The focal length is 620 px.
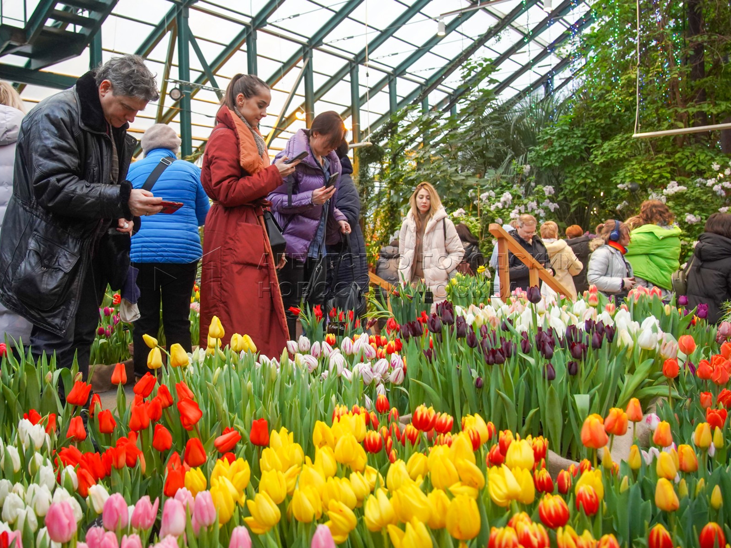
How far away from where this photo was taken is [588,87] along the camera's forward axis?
10.9m

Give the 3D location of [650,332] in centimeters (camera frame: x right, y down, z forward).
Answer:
(82, 17, 180)

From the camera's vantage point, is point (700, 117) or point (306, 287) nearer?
point (306, 287)

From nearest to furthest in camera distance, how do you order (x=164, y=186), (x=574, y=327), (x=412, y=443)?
(x=412, y=443) < (x=574, y=327) < (x=164, y=186)

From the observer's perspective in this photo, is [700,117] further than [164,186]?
Yes

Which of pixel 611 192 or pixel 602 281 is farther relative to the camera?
pixel 611 192

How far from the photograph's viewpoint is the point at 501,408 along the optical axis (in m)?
1.58

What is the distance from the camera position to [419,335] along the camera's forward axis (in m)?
2.06

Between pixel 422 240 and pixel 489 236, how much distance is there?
14.5 ft

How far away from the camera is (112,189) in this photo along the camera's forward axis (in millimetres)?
1929

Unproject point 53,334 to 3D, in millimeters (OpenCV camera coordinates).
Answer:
(-986, 191, 1954)

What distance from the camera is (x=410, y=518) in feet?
2.48

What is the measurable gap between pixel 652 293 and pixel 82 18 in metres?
9.20

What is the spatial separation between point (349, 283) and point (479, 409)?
94.8 inches

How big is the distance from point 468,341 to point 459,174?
858 centimetres

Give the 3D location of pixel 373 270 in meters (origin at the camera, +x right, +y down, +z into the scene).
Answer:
(0.09, -0.05, 7.42)

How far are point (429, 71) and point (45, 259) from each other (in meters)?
14.6

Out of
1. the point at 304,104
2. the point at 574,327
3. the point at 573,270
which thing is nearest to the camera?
the point at 574,327

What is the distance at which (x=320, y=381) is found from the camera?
170 cm

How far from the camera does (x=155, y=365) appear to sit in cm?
156

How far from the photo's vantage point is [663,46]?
974cm

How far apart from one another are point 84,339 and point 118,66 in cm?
91

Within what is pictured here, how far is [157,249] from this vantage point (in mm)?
2891
